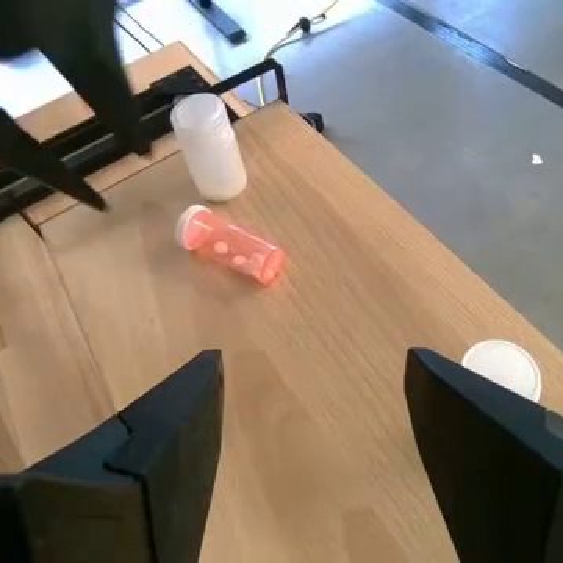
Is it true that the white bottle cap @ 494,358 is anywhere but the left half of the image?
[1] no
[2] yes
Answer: 2
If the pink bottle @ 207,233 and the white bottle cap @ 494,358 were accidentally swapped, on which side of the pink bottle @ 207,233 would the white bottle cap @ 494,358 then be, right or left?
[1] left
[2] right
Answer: 1
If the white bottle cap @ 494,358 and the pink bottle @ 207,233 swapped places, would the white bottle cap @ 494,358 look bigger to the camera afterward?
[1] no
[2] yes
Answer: 1
